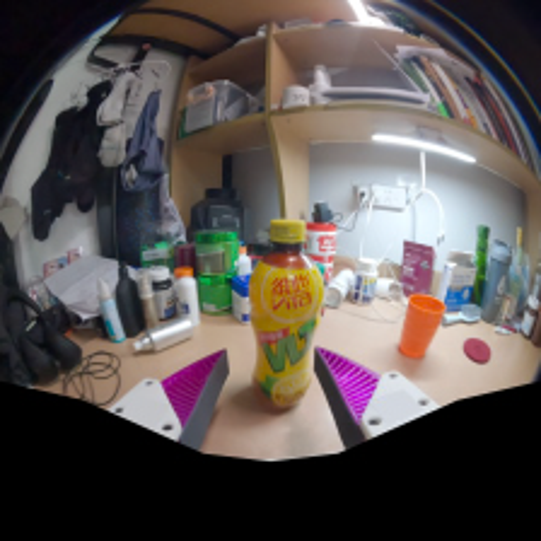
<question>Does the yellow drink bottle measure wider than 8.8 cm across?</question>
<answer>no</answer>
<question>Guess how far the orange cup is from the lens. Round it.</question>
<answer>26 cm.</answer>
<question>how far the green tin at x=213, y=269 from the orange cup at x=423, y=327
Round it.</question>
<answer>My estimate is 40 cm.</answer>
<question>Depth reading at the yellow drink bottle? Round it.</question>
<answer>I'd say 17 cm.</answer>
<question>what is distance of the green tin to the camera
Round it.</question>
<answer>Approximately 41 cm.</answer>
